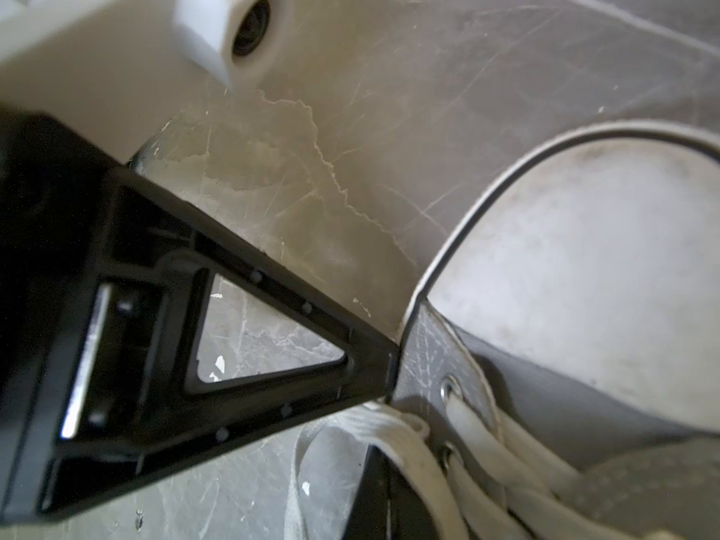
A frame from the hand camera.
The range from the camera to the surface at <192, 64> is 3.6 in.
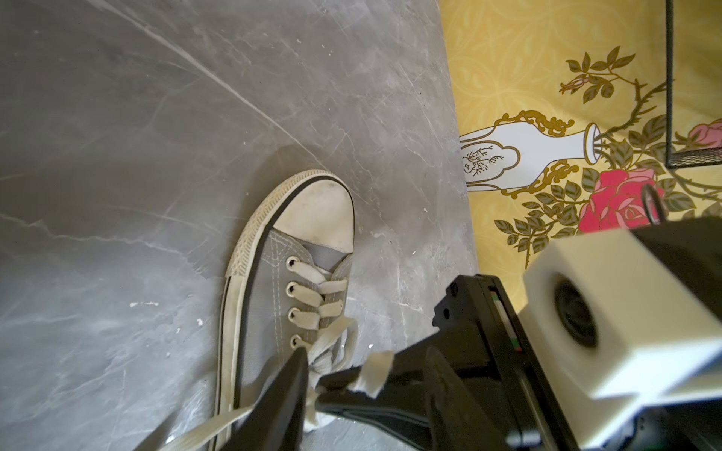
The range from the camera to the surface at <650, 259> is 2.4 in.
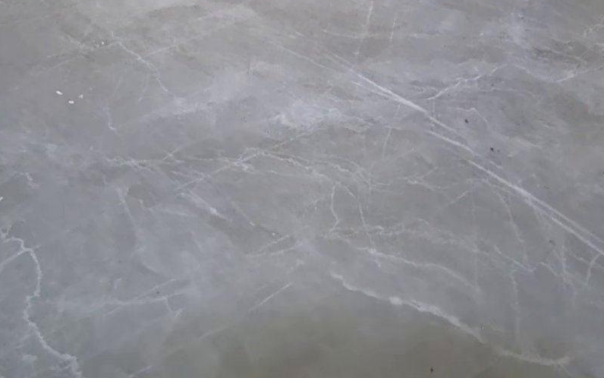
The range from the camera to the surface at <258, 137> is 9.2 in.
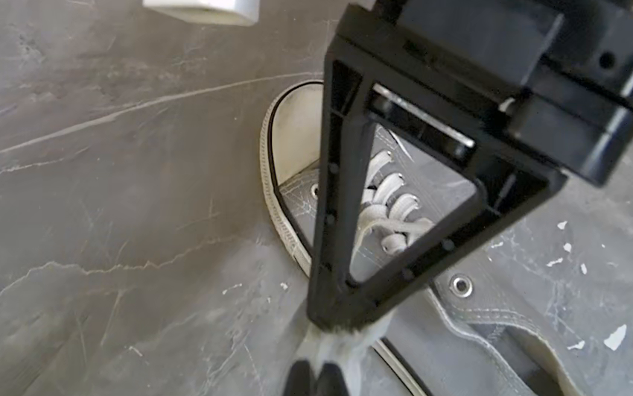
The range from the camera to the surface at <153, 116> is 14.0 in.
